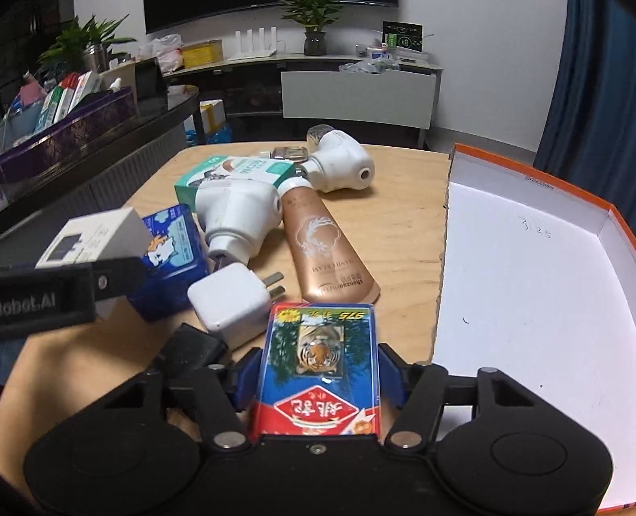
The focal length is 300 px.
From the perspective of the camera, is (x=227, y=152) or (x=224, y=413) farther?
(x=227, y=152)

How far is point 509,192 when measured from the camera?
28.7cm

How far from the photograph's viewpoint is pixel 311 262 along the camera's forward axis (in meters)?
0.194

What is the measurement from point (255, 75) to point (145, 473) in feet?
4.809

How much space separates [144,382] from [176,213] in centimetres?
16.5

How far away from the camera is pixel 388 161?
0.346m

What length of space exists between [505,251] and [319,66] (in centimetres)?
119.3

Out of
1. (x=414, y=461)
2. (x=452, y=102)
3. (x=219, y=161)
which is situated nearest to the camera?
(x=414, y=461)

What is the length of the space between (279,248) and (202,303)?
8.9 centimetres

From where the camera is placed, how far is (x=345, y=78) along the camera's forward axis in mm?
1019

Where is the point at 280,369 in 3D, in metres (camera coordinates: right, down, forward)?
(-0.016, 0.047, 0.122)

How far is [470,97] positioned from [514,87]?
0.284 meters

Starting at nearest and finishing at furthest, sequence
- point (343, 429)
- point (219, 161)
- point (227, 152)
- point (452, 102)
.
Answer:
point (343, 429) → point (219, 161) → point (227, 152) → point (452, 102)

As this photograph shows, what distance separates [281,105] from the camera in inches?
50.25

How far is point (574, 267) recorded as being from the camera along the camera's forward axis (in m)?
0.198

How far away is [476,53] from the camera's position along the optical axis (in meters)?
1.142

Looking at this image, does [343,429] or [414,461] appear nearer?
[414,461]

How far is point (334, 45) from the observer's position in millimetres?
1293

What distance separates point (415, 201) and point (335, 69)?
3.562 ft

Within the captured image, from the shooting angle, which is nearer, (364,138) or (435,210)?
(435,210)

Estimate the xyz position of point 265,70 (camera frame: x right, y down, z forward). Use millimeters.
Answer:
(-235, -854, 1162)

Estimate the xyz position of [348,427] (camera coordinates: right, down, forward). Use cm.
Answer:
(1.2, 6.4, 10.2)

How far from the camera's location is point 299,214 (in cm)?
22.0
